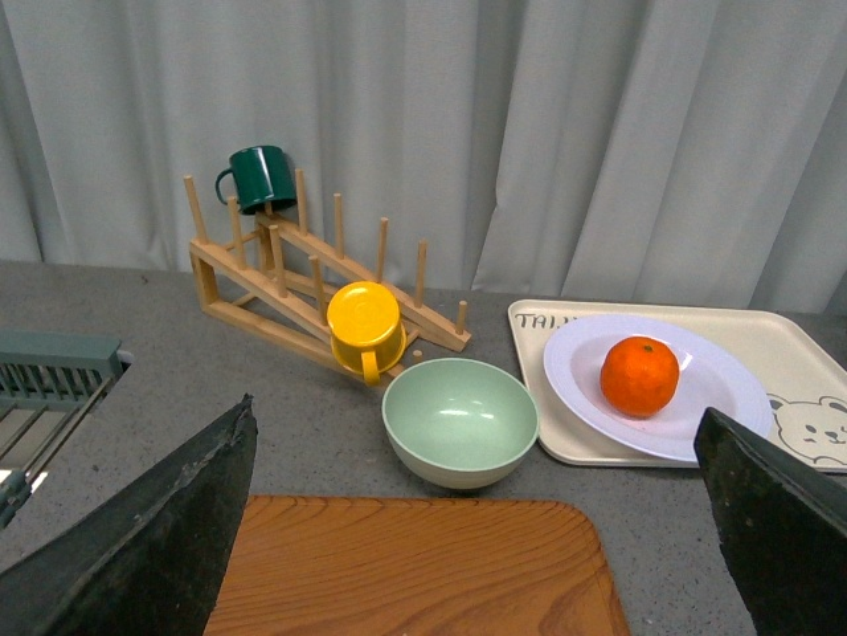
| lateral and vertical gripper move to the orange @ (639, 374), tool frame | Right 19.6 cm, then down 22.3 cm. |
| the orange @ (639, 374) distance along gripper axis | 33.1 cm. |
